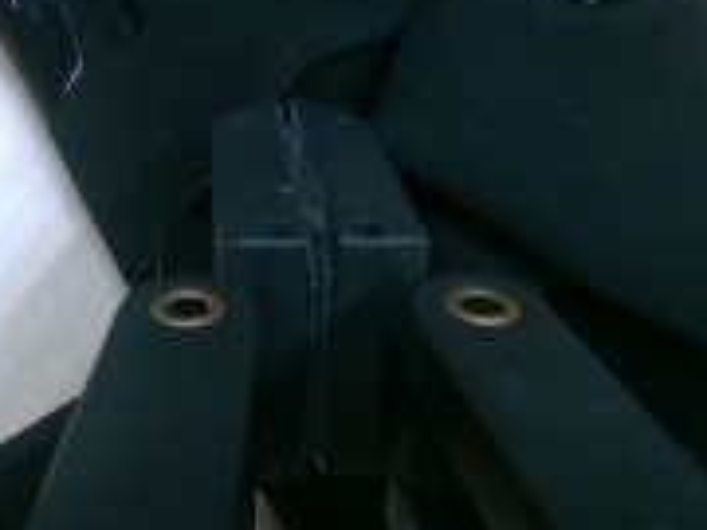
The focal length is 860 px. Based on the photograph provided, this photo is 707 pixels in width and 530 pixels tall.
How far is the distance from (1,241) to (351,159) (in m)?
0.047

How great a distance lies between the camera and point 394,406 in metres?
0.086

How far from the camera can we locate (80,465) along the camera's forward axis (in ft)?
0.188

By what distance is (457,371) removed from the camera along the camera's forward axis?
0.232 ft

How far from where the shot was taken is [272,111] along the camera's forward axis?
0.337ft

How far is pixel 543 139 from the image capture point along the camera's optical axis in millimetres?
108

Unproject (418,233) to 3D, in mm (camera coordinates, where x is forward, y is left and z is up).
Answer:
(85, -6, 3)

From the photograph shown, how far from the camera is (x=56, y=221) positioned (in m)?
0.107

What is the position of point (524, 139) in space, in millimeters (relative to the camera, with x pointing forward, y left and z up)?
(107, -20, 16)

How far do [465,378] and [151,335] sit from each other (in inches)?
1.03

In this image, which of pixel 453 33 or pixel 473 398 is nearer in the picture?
pixel 473 398

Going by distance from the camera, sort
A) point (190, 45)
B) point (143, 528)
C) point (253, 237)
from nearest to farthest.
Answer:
point (143, 528) < point (253, 237) < point (190, 45)

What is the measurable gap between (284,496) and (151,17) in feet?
0.195

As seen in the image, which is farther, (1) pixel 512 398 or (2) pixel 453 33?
(2) pixel 453 33

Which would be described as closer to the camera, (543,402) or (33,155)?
(543,402)

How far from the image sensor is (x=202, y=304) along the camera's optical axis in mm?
79

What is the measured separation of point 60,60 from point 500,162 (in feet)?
0.179

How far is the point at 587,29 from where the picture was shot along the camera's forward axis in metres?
0.117

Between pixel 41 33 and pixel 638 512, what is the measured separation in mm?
82

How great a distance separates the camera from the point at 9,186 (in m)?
0.108

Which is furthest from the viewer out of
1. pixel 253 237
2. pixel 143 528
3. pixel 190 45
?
pixel 190 45

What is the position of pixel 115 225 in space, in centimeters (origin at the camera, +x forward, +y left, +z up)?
(9.9, 2.8, 0.5)
